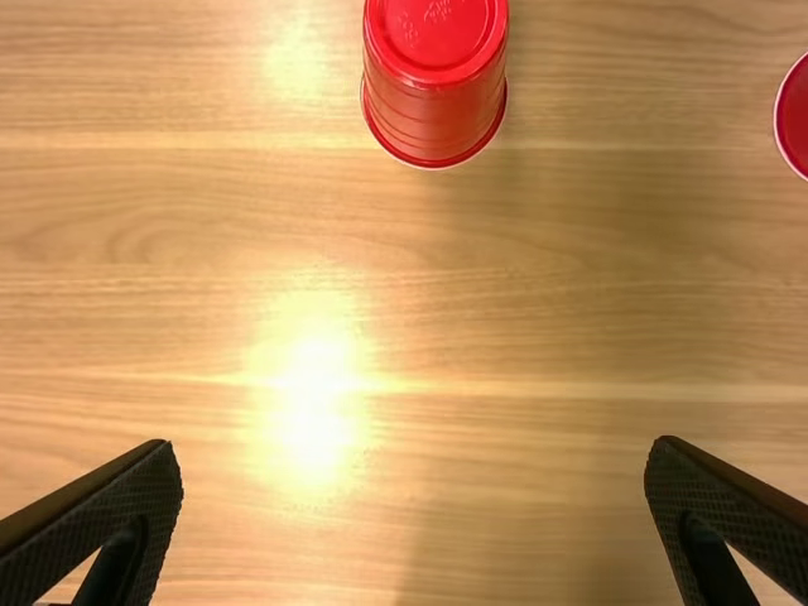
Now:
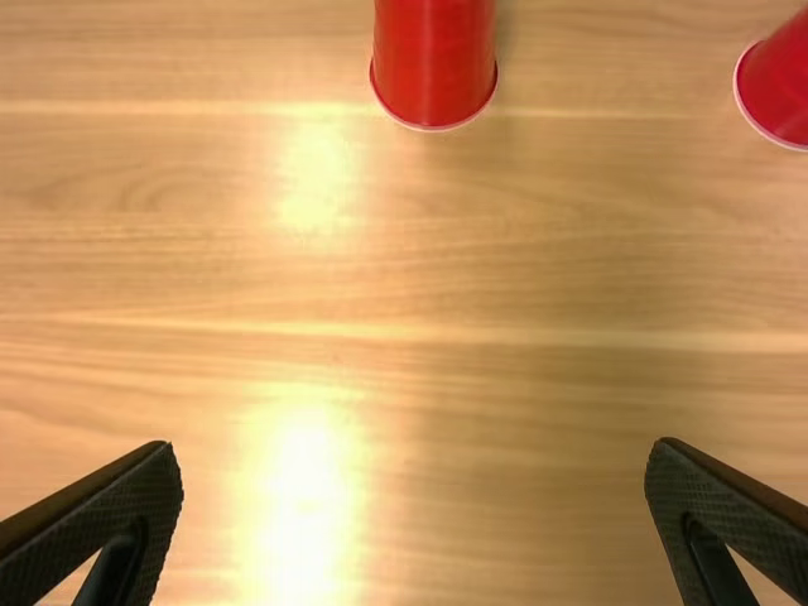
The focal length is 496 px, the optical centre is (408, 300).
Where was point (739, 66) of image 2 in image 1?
[784, 81]
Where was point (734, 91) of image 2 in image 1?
[772, 115]
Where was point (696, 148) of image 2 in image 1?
[718, 186]
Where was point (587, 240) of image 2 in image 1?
[590, 292]
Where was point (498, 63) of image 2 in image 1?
[507, 82]
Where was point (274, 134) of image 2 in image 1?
[260, 173]
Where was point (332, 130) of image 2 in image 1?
[322, 168]
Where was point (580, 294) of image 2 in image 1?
[577, 348]
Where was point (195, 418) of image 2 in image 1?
[215, 463]
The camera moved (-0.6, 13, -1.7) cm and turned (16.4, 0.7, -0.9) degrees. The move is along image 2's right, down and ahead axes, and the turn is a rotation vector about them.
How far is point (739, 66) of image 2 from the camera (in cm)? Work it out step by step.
Same point in image 1: (784, 81)
Lens distortion: small
Without the rotation = (784, 81) rotated by (-16.4, -0.7, 0.9) degrees = (749, 242)
Disparity in y = 242 - 66 = 176 px
Pixels from centre = 242 - 300 = -58 px
Depth = (focal length * move down - pixels from centre * move ahead) / disparity = (496 * 13 - (-58) * (-1.7)) / 176 = (6448 - 98.6) / 176 = 6349.4 / 176 = 36.1 cm
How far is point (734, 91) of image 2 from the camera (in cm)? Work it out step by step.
Same point in image 1: (772, 115)
Lens distortion: small
Without the rotation = (772, 115) rotated by (-16.4, -0.7, 0.9) degrees = (743, 271)
Disparity in y = 271 - 91 = 180 px
Pixels from centre = 271 - 300 = -29 px
Depth = (focal length * move down - pixels from centre * move ahead) / disparity = (496 * 13 - (-29) * (-1.7)) / 180 = (6448 - 49.3) / 180 = 6398.7 / 180 = 35.5 cm
